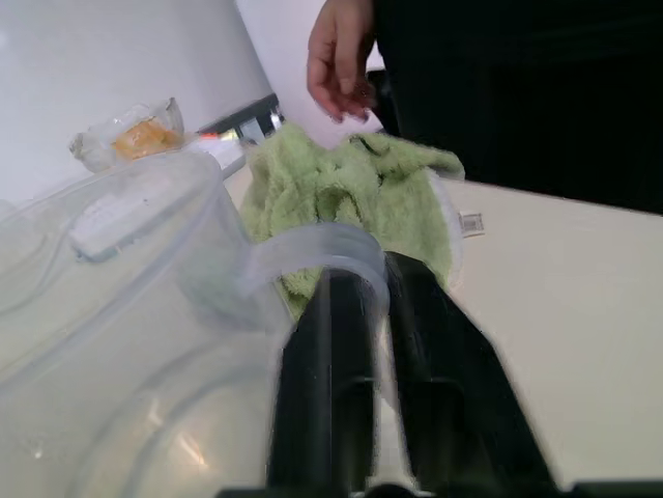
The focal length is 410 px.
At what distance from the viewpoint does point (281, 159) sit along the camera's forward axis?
0.677ft

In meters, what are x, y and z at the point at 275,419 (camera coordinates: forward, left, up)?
(0.062, 0.008, -0.026)

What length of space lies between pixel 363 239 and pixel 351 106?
1.216 ft

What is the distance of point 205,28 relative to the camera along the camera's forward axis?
79.7cm

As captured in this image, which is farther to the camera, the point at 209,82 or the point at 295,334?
the point at 209,82

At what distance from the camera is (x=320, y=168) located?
0.686 feet

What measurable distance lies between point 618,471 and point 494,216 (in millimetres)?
135

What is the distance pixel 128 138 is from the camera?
1.760 feet

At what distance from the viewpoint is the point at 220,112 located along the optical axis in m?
0.842

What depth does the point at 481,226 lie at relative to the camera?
21.5 cm

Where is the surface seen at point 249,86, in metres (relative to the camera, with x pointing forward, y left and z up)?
(0.859, 0.161, 0.340)

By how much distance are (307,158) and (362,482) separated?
16.8cm

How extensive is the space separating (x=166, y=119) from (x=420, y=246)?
0.475 meters

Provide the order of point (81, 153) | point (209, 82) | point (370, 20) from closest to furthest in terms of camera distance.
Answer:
point (370, 20)
point (81, 153)
point (209, 82)

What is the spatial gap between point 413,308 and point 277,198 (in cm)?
13.8

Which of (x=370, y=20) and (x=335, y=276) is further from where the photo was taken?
(x=370, y=20)

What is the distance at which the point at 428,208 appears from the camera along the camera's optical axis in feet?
0.713

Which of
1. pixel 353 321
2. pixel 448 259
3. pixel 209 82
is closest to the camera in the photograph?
pixel 353 321

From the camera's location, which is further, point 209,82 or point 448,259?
point 209,82

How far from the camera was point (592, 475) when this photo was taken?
11.0 cm

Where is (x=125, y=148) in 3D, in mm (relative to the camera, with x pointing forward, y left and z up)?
(526, 259, 128)

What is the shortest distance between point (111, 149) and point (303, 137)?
0.419m

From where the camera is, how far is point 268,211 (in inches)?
7.95
